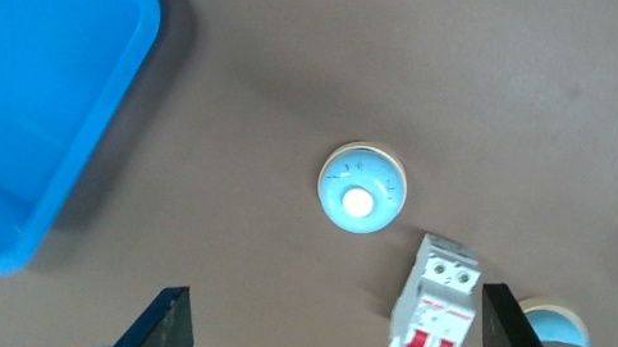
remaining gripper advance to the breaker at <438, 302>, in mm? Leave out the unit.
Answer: 142
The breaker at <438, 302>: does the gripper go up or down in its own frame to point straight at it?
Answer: down
